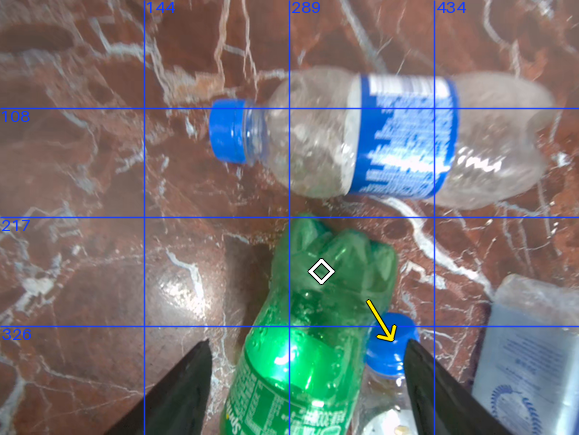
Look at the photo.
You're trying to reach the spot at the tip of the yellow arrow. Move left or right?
Right
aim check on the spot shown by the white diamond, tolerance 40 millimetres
Yes
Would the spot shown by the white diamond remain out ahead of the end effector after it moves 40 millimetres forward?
No
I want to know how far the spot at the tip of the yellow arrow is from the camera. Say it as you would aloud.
One hundred twenty-three millimetres
